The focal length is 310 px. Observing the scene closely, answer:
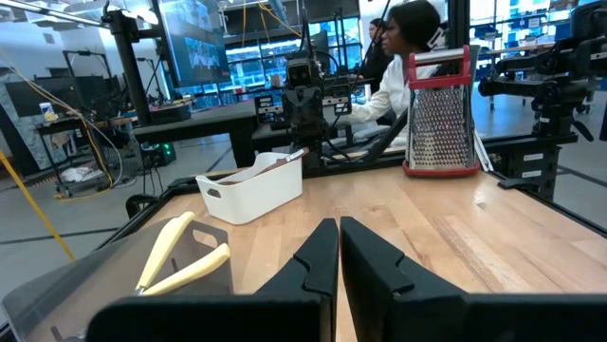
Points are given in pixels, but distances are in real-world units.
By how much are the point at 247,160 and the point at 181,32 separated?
491 mm

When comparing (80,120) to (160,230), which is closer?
(160,230)

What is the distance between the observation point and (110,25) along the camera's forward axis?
103.9 centimetres

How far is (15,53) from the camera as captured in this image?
4.161 m

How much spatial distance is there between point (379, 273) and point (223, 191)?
1.672ft

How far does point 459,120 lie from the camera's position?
2.014 feet

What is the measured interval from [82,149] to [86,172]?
0.470m

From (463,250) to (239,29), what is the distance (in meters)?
4.506

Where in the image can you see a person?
[403, 57]

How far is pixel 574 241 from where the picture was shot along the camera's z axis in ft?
1.253

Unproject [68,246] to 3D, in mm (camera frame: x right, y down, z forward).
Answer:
(-2041, 622, 2613)

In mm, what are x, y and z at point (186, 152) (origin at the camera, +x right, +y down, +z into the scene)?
(-1951, -353, 4996)

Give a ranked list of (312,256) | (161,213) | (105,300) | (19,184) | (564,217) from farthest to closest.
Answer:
(19,184) → (161,213) → (564,217) → (105,300) → (312,256)

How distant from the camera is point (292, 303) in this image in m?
0.035

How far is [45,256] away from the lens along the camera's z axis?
248.9 cm

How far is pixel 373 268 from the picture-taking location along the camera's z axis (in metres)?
0.068

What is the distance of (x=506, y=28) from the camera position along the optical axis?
3.924 meters

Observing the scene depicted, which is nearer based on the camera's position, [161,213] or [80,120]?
[161,213]
